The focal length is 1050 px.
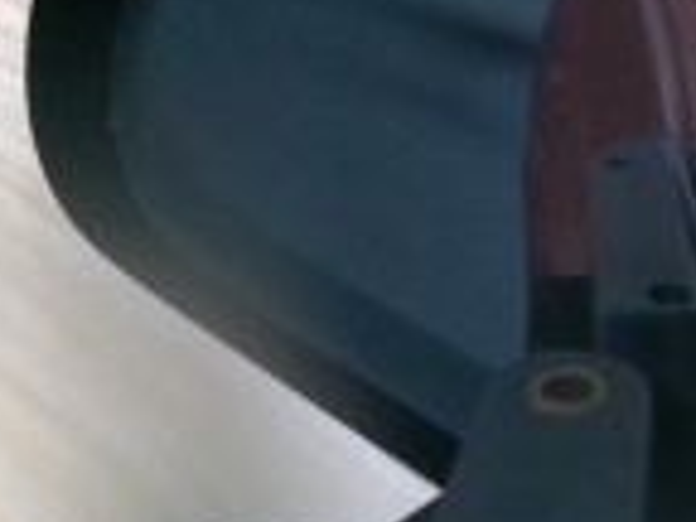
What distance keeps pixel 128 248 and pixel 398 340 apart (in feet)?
0.278

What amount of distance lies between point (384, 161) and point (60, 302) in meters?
0.116

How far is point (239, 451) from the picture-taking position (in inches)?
11.30

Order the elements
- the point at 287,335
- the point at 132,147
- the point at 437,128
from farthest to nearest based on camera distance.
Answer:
the point at 132,147, the point at 287,335, the point at 437,128

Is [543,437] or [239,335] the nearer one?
[543,437]

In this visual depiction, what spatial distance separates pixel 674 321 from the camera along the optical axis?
0.252ft

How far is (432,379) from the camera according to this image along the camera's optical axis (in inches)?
9.96

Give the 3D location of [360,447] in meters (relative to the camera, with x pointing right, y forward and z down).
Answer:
(0.004, 0.265, 0.045)

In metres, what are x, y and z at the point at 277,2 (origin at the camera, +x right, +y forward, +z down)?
(-0.018, 0.297, -0.072)

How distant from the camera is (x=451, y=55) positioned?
26.0 centimetres

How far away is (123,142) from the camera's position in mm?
326

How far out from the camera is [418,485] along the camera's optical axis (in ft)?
0.834

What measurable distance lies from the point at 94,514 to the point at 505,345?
0.438 ft

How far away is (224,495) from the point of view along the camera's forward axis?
11.34 inches

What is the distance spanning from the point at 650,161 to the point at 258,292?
194 mm

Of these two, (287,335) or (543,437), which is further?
(287,335)

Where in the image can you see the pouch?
[640,65]

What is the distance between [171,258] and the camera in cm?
30.7
